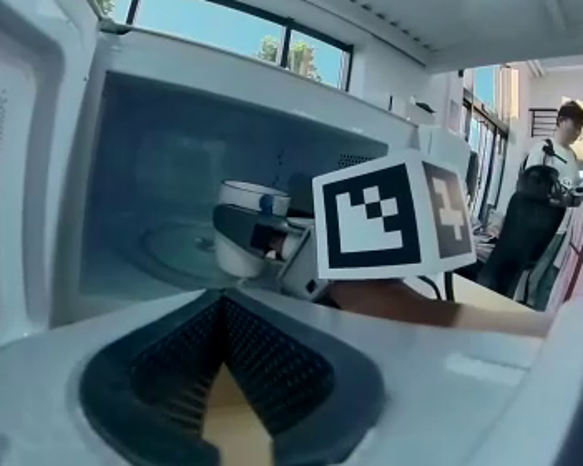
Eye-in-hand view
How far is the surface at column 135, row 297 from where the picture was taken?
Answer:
Looks like 199 millimetres.
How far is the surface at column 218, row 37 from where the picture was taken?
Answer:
Looks like 1925 millimetres.
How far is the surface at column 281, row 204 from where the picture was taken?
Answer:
Looks like 255 millimetres.
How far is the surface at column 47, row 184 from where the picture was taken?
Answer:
Looks like 88 millimetres.
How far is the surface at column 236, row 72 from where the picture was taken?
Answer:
Looks like 154 millimetres.
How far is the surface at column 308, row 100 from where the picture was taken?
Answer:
Looks like 190 millimetres.
